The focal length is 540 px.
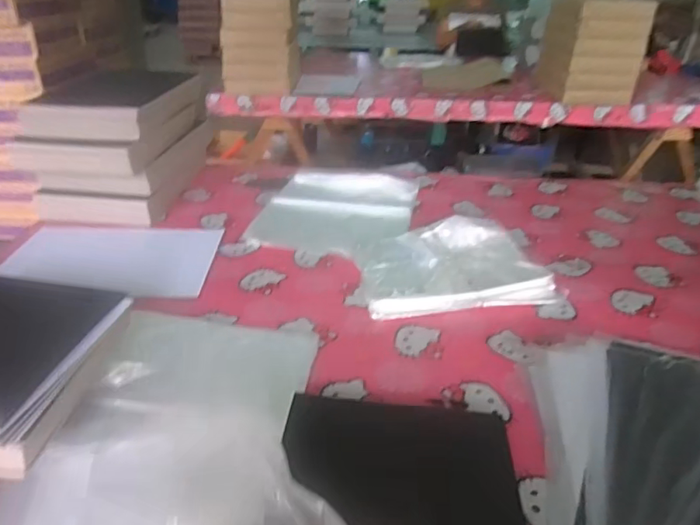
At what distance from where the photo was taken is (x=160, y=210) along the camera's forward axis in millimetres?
1243

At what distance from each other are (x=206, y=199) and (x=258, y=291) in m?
0.442

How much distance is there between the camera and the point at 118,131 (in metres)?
1.097

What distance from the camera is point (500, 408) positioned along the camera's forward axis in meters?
0.719

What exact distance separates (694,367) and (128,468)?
0.703 metres

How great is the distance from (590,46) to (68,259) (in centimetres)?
206.8

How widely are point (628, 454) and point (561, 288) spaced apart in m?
0.413

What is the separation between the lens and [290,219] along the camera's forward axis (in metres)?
1.186

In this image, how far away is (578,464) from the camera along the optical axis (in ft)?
1.955

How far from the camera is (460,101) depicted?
7.853 feet

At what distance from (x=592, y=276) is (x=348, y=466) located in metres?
0.641

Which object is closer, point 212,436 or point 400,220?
point 212,436

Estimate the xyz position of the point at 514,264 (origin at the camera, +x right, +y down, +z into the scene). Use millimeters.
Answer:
(303, 3, 1019)

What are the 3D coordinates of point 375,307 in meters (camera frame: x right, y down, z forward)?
(0.040, 0.072, 0.876)

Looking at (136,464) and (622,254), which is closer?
(136,464)

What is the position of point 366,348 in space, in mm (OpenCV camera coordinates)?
(25, 129, 821)

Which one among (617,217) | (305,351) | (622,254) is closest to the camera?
(305,351)

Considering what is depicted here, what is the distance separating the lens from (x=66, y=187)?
116.8cm

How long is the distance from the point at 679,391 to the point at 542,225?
607 mm

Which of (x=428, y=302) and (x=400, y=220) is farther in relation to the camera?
(x=400, y=220)

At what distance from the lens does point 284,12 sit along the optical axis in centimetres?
224.2

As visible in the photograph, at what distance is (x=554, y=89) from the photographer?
7.886ft

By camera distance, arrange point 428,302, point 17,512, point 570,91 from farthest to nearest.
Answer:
point 570,91
point 428,302
point 17,512
